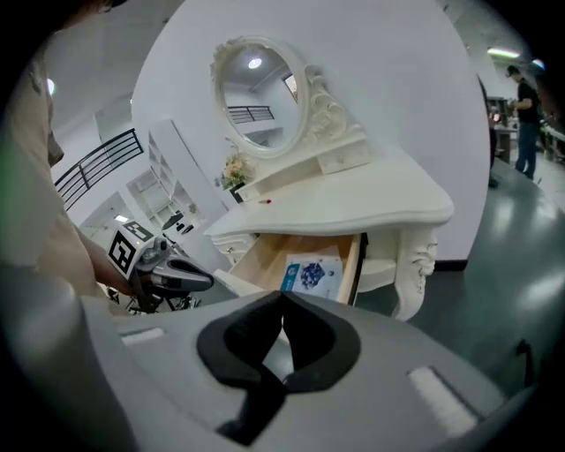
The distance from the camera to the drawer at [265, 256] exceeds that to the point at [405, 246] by 9.3 inches.
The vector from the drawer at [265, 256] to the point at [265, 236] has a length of 2.8 inches.
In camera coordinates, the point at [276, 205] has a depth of 19.1 inches.
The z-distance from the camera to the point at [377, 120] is 14.1 inches.
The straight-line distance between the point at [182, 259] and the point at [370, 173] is 20.1 inches.
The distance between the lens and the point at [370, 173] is 13.4 inches.
